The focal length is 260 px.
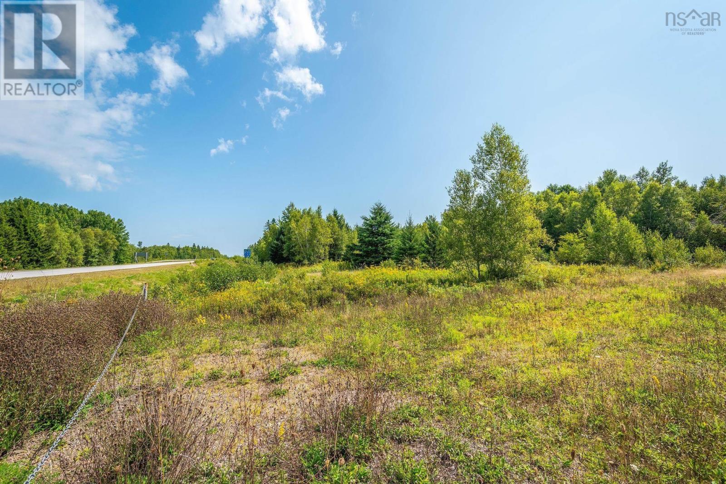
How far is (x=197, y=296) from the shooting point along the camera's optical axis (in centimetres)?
1293

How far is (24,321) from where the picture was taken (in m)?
4.45

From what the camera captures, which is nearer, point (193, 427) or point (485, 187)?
point (193, 427)

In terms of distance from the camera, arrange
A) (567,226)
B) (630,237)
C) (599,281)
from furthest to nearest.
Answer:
1. (567,226)
2. (630,237)
3. (599,281)

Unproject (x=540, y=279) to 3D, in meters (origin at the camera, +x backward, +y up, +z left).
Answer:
(-14.45, -2.06, -9.89)

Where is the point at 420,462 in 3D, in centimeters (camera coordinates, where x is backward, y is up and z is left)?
(-265, -225, -59)

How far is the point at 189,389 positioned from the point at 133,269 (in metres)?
28.8

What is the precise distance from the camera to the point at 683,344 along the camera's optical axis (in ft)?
17.8

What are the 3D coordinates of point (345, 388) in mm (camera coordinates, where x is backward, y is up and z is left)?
(-3967, -2243, 260)

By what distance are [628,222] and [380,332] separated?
31.7m

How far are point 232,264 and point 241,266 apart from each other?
1696mm

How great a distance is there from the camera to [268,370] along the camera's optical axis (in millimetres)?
5184

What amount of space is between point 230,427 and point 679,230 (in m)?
51.0

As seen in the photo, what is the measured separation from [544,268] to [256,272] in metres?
20.9

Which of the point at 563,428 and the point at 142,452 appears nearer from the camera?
the point at 142,452

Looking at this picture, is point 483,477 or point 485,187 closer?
point 483,477

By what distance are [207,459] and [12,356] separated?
11.0ft

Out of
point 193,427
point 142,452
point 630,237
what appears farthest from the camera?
point 630,237

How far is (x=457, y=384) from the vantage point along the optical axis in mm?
4375

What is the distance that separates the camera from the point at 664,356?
501 centimetres

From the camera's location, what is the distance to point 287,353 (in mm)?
5984

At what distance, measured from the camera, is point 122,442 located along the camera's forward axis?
2.43 meters

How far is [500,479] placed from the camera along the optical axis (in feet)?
8.36
